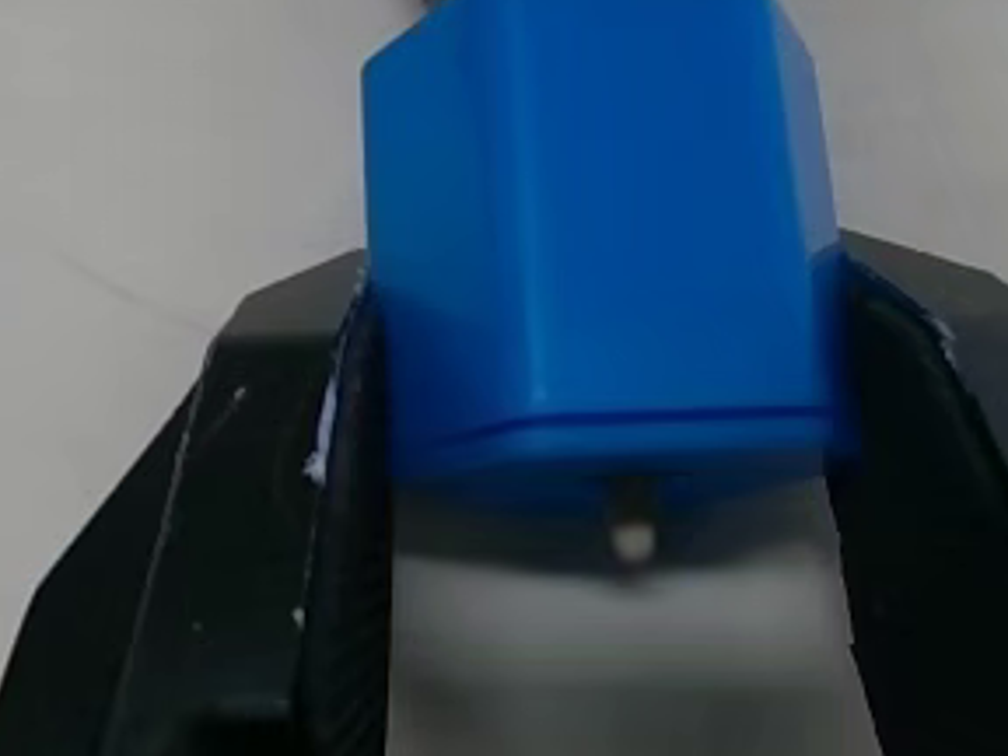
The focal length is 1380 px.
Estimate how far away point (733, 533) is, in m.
0.096
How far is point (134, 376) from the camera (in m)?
0.102
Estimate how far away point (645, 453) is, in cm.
7.6
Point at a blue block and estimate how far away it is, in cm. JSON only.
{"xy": [603, 250], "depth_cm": 7.9}
